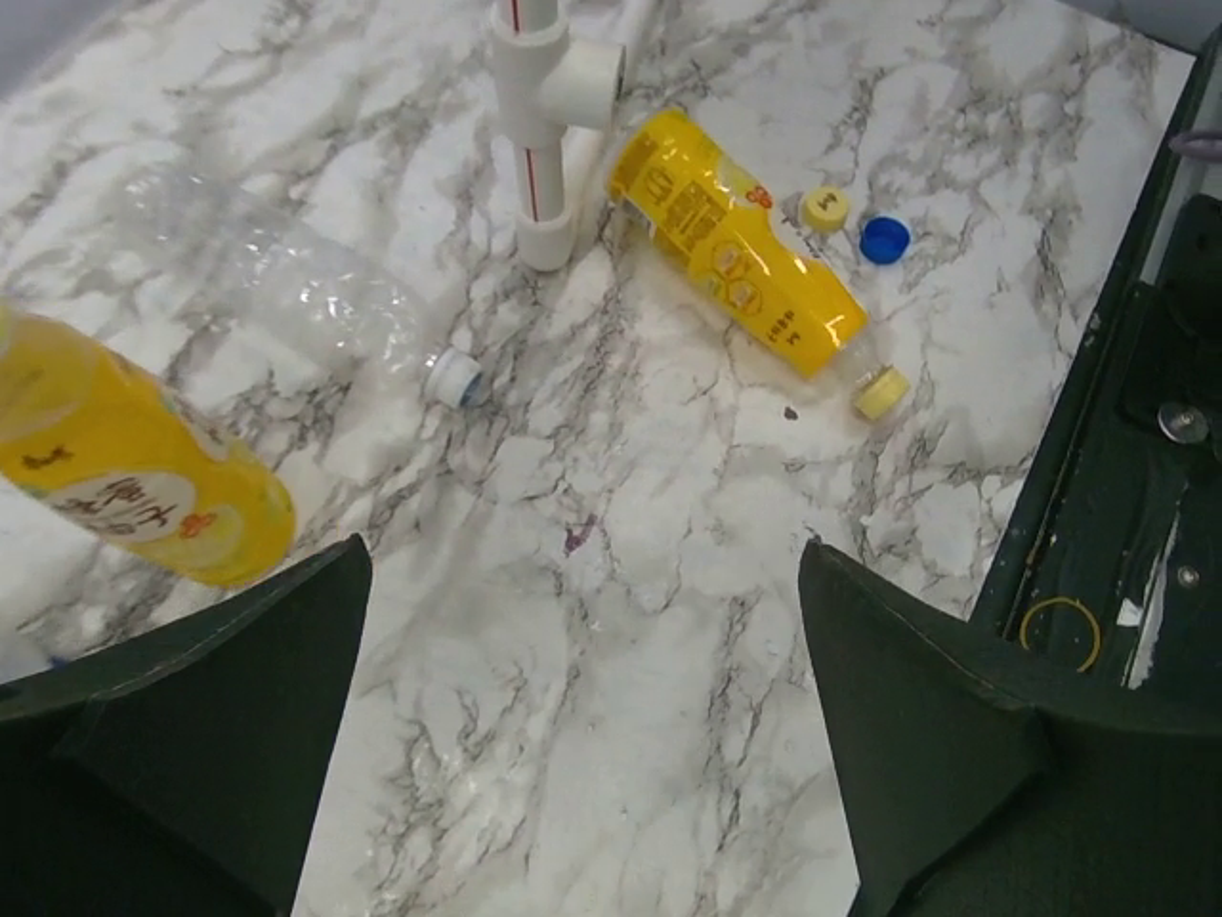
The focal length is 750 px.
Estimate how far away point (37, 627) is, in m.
0.384
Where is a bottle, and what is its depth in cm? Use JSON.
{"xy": [100, 440], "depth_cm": 26.5}
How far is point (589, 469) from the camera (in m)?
0.431
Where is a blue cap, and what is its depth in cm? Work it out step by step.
Pixel: (884, 237)
Opposite edges: (866, 223), (900, 257)
Size in the image = sqrt((900 - 866)^2 + (257 - 223)^2) = 48 px
Physical size ≈ 3.2 cm
Depth = focal length * physical size / size in the image = 750 * 3.2 / 48 = 50.0 cm
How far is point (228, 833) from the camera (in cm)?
9.5
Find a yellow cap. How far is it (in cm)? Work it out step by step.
Pixel: (884, 392)
Opposite edges: (862, 414), (901, 374)
Size in the image = sqrt((901 - 862)^2 + (414 - 374)^2) = 56 px
Physical size ≈ 3.1 cm
Depth = focal length * physical size / size in the image = 750 * 3.1 / 56 = 41.5 cm
